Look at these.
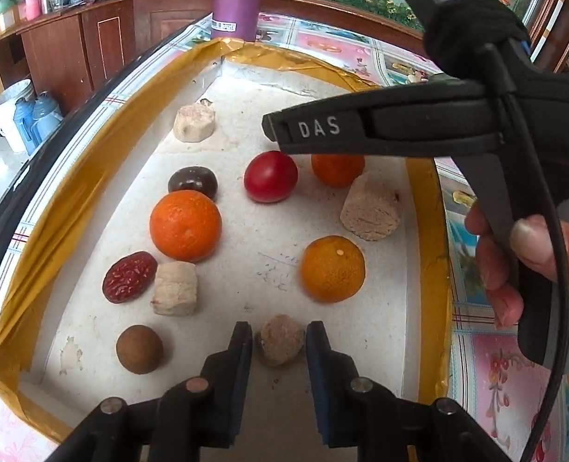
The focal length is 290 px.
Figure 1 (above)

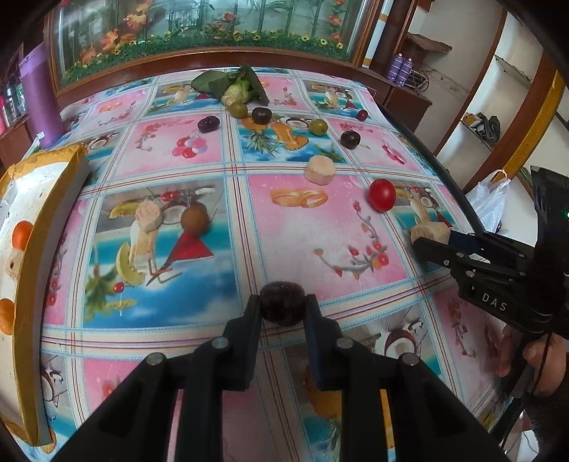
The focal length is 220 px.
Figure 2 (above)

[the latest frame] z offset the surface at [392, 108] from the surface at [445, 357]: 36.1 in
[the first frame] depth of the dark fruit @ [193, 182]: 5.8 in
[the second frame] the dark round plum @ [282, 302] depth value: 4.3 in
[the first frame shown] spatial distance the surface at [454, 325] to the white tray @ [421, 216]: 2.9 in
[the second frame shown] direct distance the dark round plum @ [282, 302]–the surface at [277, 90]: 15.4 in
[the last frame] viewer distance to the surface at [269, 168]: 8.2 in
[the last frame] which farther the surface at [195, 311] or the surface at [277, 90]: The surface at [277, 90]
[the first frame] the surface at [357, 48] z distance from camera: 15.5 in
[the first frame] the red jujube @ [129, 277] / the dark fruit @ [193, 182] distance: 2.4 in
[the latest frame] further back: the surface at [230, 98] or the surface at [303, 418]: The surface at [230, 98]
